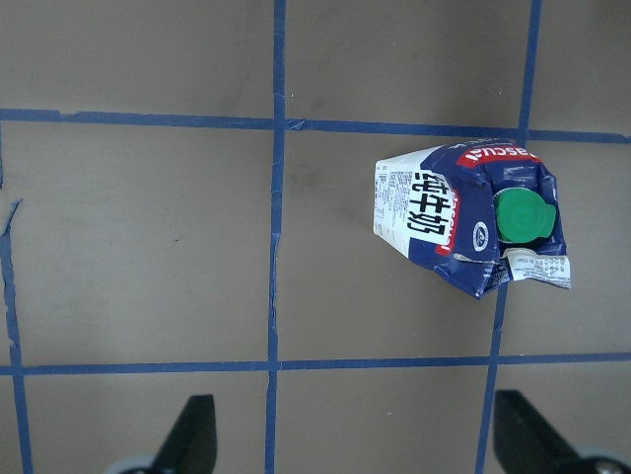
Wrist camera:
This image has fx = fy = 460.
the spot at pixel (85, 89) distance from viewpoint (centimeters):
39.6
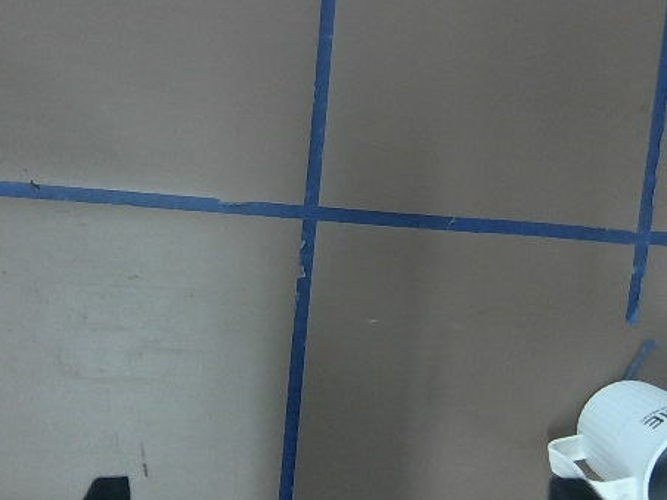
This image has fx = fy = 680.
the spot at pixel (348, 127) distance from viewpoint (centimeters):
48.2
